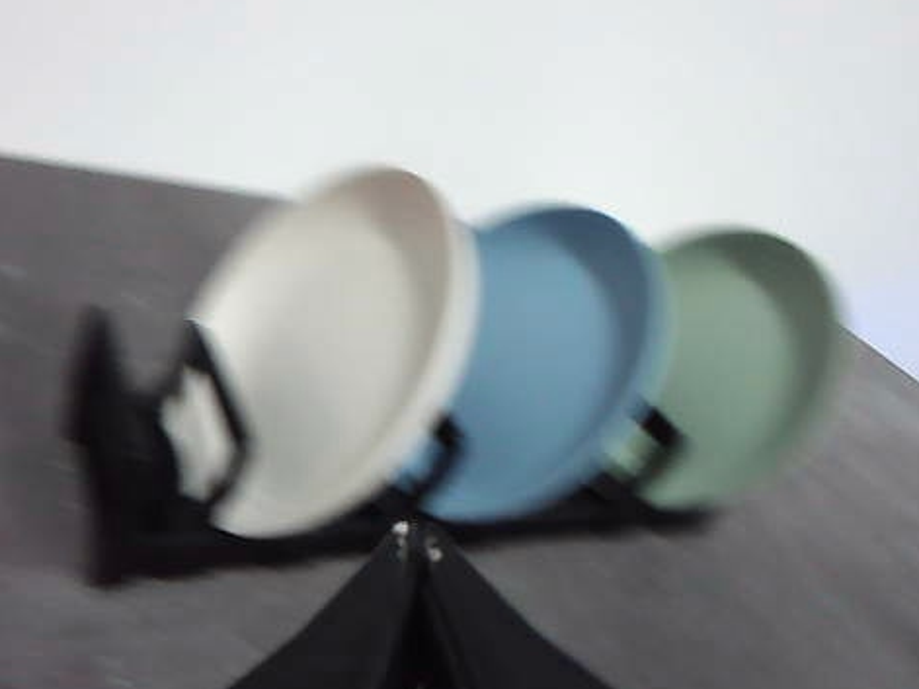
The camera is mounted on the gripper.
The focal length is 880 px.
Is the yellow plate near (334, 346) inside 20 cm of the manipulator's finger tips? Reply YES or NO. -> NO
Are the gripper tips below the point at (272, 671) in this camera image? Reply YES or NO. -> NO
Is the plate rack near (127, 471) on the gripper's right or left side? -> Left
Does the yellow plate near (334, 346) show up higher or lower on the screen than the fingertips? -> Higher
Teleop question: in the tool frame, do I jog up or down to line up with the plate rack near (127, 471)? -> Down
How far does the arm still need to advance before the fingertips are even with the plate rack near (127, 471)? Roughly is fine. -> Roughly 22 cm
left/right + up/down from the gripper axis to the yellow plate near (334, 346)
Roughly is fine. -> 4 cm to the left, then 8 cm down
